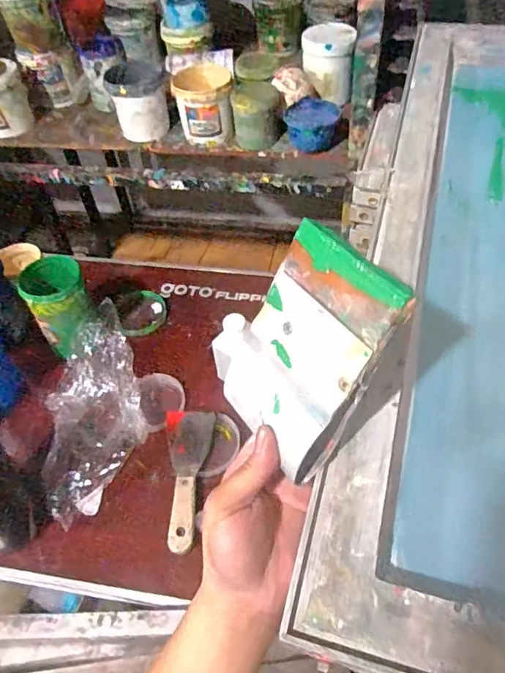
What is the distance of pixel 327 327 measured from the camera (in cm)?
27.4

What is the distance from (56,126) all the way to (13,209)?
0.841 feet

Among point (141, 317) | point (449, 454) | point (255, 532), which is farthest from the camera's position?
point (141, 317)

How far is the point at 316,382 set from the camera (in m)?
0.277

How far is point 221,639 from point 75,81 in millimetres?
1329

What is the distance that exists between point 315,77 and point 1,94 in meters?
0.703

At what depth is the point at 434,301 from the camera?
39.4 centimetres

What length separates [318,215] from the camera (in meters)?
1.080

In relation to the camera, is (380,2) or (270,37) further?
(270,37)

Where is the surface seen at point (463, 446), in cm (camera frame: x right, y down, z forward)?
(13.2, 6.9, 32.3)

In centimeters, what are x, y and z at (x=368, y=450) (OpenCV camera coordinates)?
(6.9, 6.8, 30.9)

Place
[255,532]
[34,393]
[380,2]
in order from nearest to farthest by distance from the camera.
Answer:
[255,532], [380,2], [34,393]

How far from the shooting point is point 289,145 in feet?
3.575

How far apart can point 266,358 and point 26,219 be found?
133.5 centimetres

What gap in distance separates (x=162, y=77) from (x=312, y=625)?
1.148 m

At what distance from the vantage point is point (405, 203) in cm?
43.9

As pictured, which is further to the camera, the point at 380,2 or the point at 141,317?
the point at 141,317

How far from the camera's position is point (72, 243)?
5.347 feet

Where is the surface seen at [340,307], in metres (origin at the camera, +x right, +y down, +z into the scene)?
(0.046, -0.015, 0.269)

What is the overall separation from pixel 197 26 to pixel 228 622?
127.8cm

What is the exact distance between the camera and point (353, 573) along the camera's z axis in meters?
0.269

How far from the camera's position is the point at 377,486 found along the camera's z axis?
294 mm
